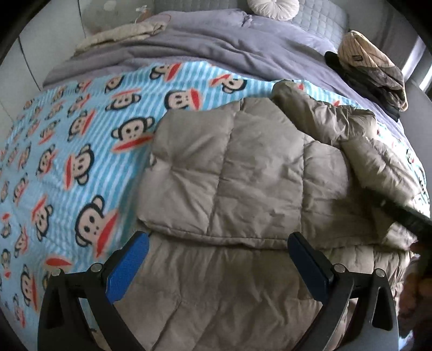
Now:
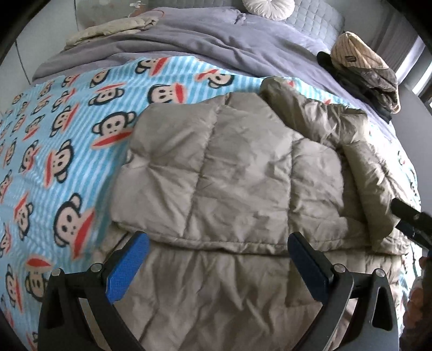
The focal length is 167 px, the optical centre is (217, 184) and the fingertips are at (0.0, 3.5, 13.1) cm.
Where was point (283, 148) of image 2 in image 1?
[295, 151]
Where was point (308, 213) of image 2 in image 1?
[320, 211]
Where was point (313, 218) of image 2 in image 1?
[324, 216]
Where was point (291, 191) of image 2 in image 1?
[303, 191]
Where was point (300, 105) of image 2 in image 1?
[310, 109]
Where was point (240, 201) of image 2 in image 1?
[258, 200]
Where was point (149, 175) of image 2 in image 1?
[173, 177]
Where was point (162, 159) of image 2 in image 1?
[184, 163]
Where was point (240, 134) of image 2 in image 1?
[256, 139]
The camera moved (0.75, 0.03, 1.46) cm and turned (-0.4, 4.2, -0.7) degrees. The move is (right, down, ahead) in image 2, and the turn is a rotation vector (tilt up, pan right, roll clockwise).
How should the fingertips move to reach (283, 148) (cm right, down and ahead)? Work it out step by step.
Same point in image 1: (295, 151)
Lens distortion: small
Without the rotation = (295, 151) rotated by (0.4, -4.2, 0.7) degrees = (281, 152)
Parallax in y = 152 - 148 = 4 px, too small to triangulate
Depth: about 17.9 cm
Right of the camera: about 7.6 cm
Down from the camera: about -4.1 cm
From the fingertips = (right, down, depth) - fingertips = (7.6, -4.1, 17.9) - (0.0, 3.5, 13.1) = (7.6, -7.6, 4.8) cm
If I closed now, would that point be between the fingertips? no
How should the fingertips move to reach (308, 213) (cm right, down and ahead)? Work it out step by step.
Same point in image 1: (320, 211)
Lens distortion: too large to triangulate
Depth: about 15.1 cm
Right of the camera: about 9.3 cm
Down from the camera: about 3.0 cm
From the fingertips = (right, down, depth) - fingertips = (9.3, 3.0, 15.1) - (0.0, 3.5, 13.1) = (9.3, -0.5, 2.0) cm
If I closed now, would that point be between the fingertips? no
